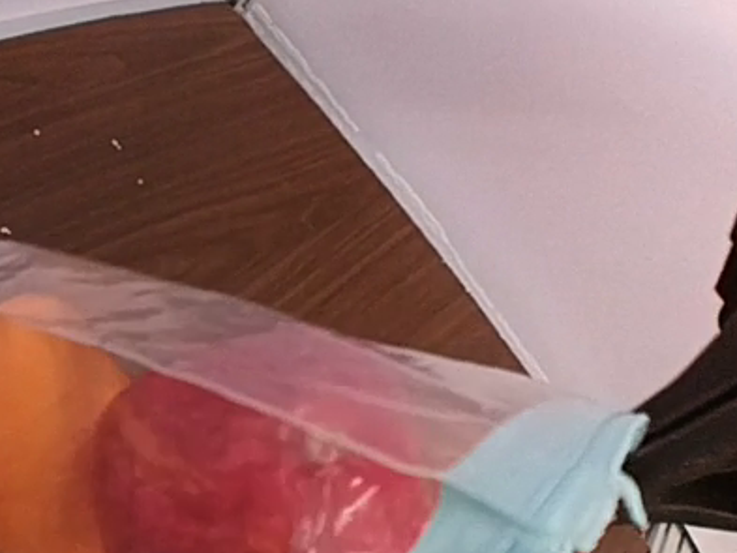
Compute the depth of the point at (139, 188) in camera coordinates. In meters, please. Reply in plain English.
The camera is 0.417 m from the point at (139, 188).
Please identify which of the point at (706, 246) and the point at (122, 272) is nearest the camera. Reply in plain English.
The point at (122, 272) is closer.
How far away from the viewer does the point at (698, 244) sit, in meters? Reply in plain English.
Somewhere near 0.493 m.
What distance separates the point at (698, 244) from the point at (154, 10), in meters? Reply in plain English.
It comes to 0.521 m.
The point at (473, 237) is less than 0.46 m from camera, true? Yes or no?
No.
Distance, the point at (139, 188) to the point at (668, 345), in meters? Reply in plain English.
I get 0.467 m.
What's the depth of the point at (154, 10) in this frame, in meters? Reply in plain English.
Depth: 0.524 m.
